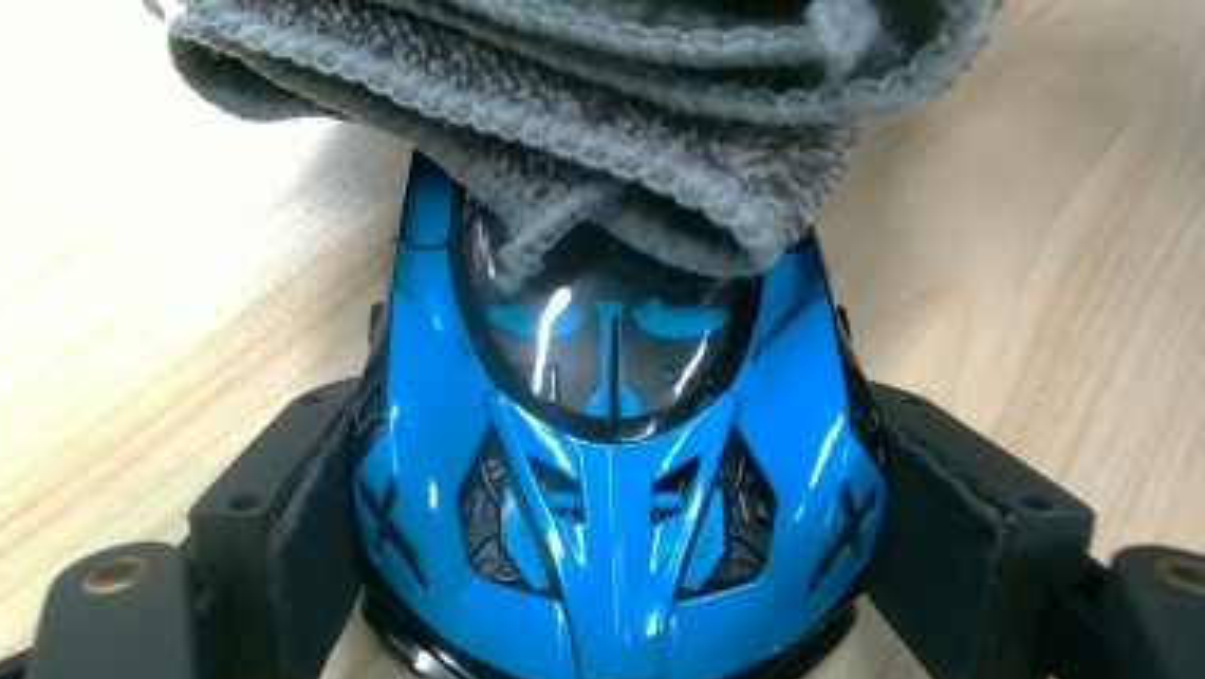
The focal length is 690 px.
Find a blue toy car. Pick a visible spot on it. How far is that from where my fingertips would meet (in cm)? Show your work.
Where the fingertips would meet: at (595, 420), depth ≈ 11.2 cm
Blue toy car: at (619, 442), depth ≈ 7.7 cm
Ahead = object depth - fingertip depth = 7.7 - 11.2 = -3.5 cm
Right of the fingertips ≈ -0.1 cm
Down from the fingertips ≈ 0.0 cm
Total distance = sqrt(ahead^2 + right^2 + down^2) = sqrt((-3.5)^2 + (-0.1)^2 + 0.0^2) = 3.5 cm
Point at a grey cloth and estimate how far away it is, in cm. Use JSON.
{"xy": [651, 118], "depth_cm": 7.0}
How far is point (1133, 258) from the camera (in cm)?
13.4
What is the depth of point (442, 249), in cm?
9.0
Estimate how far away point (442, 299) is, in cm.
8.6
